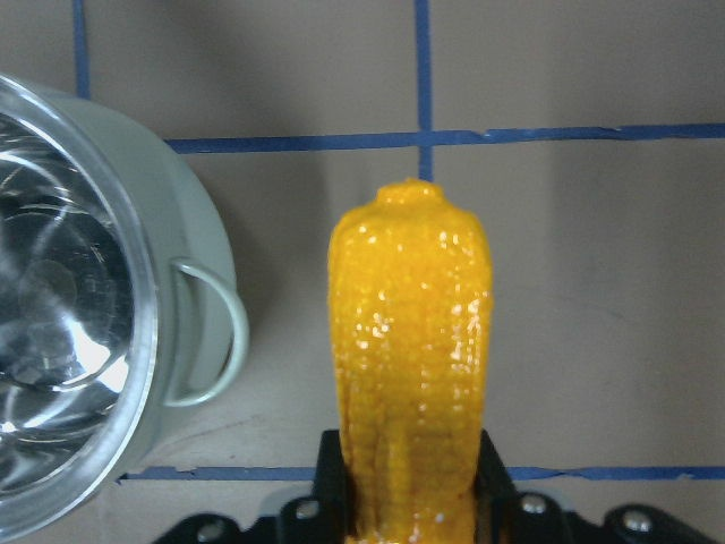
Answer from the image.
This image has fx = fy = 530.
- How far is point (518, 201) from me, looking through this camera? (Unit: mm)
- approximately 357 millimetres
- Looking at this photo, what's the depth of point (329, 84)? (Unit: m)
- approximately 0.360 metres
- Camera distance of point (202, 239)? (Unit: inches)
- approximately 11.4 inches
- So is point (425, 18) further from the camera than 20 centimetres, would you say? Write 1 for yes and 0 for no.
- 1
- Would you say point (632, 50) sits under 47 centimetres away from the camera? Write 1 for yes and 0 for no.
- 1
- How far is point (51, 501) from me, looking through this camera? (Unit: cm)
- approximately 25.1 centimetres
